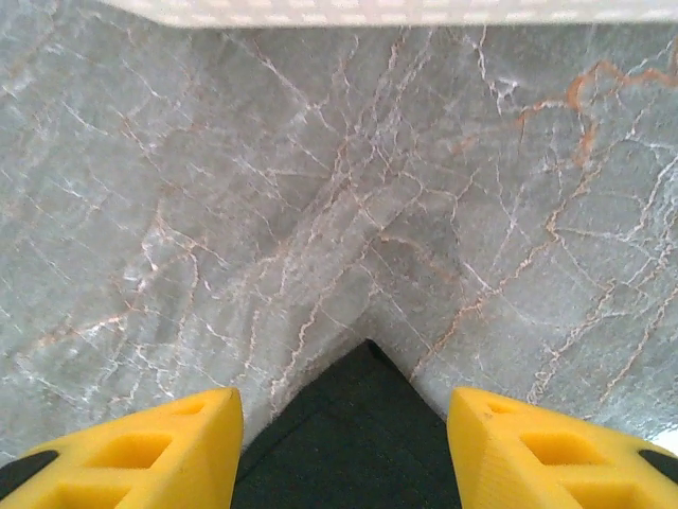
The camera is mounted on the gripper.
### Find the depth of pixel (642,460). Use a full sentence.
Seen from the camera, pixel (642,460) lies at a depth of 2.4 in.

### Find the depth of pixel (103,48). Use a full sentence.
Seen from the camera, pixel (103,48) lies at a depth of 5.6 in.

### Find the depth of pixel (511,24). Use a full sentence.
Seen from the camera, pixel (511,24) lies at a depth of 4.8 in.

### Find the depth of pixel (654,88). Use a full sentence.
Seen from the camera, pixel (654,88) lies at a depth of 4.6 in.

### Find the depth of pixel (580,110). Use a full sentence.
Seen from the camera, pixel (580,110) lies at a depth of 4.7 in.

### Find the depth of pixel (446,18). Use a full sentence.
Seen from the camera, pixel (446,18) lies at a depth of 4.5 in.

